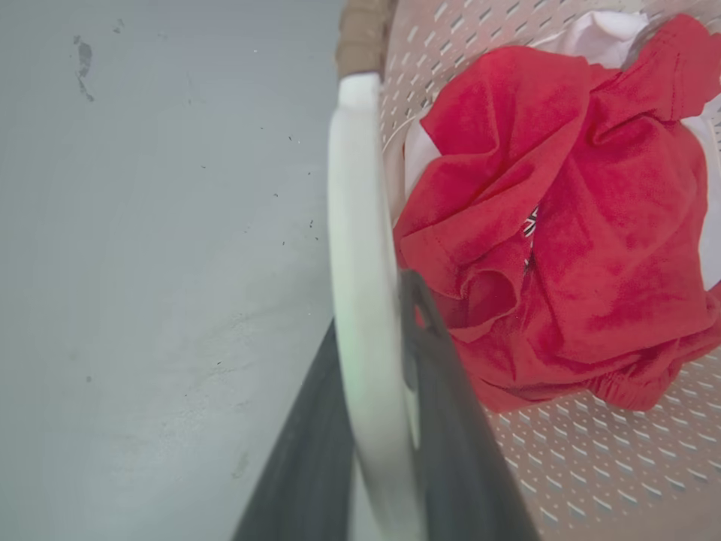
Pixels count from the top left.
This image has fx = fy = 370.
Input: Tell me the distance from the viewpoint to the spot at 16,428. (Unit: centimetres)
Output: 28.7cm
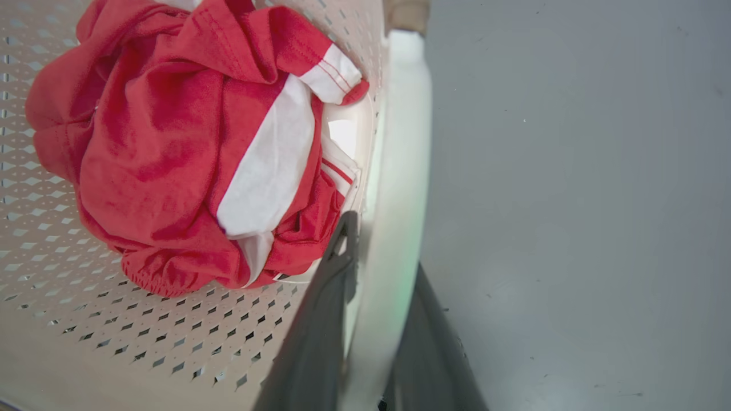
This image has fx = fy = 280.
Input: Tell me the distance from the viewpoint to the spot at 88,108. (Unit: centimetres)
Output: 18.9cm
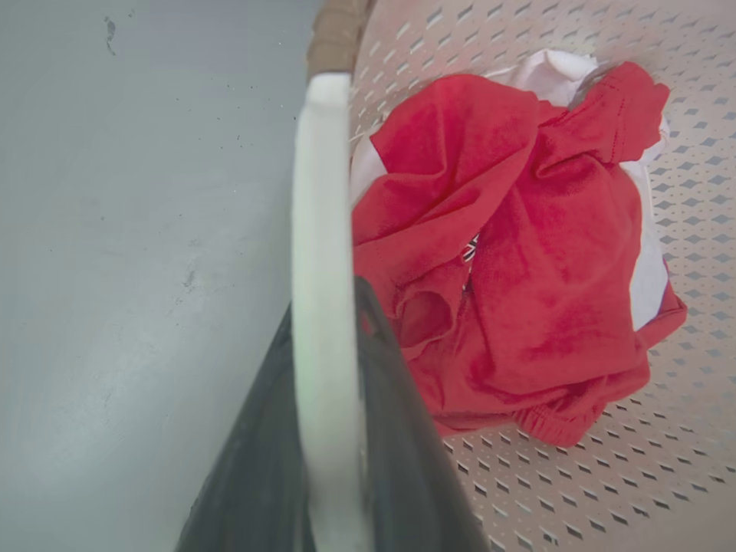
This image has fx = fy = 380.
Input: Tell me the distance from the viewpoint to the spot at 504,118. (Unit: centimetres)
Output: 21.0cm
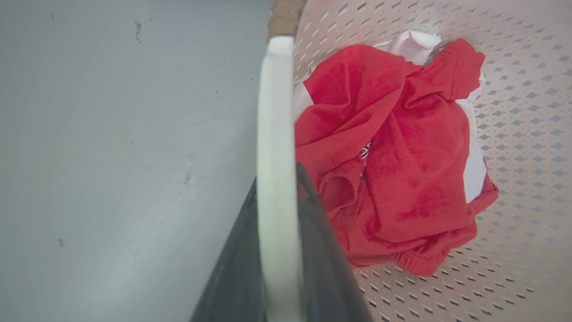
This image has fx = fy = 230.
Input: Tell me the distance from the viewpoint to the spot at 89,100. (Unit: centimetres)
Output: 42.5cm
